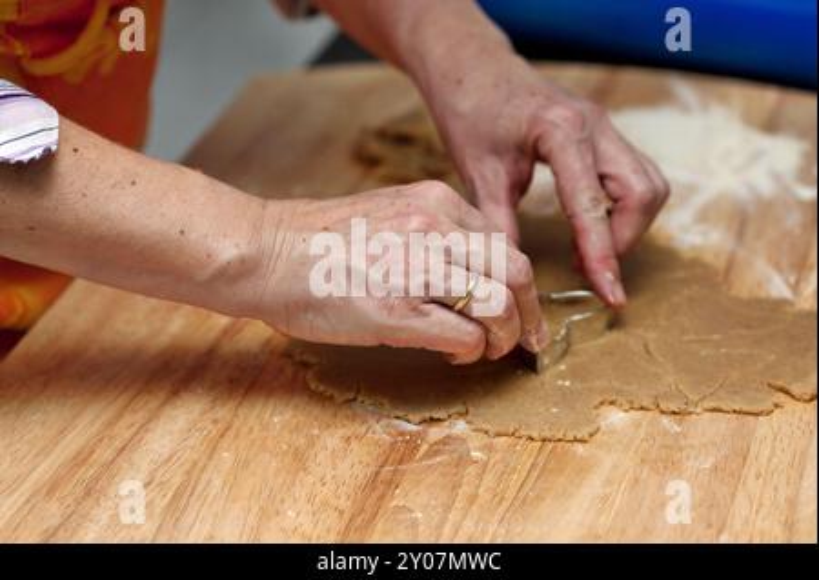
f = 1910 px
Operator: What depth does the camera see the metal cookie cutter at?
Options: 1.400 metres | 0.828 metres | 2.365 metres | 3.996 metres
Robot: 0.828 metres
